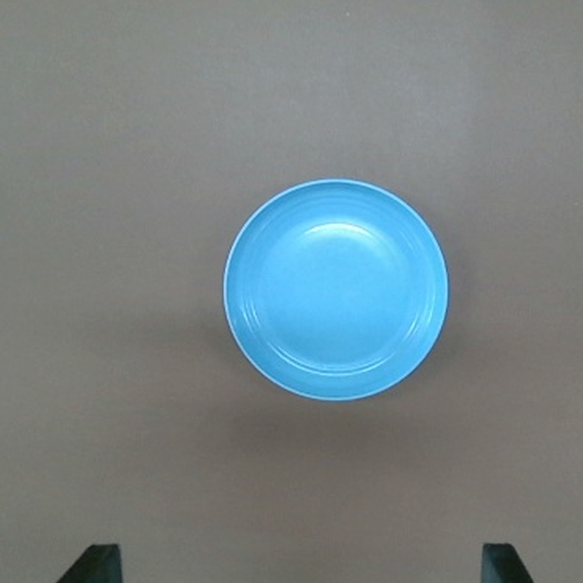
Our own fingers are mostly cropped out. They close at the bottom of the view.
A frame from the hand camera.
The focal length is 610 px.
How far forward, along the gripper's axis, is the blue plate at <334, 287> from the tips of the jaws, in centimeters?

Roughly 39.4 cm.

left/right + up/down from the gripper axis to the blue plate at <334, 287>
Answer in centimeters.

0.3 cm right, then 6.3 cm up.

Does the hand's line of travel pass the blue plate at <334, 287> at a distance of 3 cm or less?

Nope.

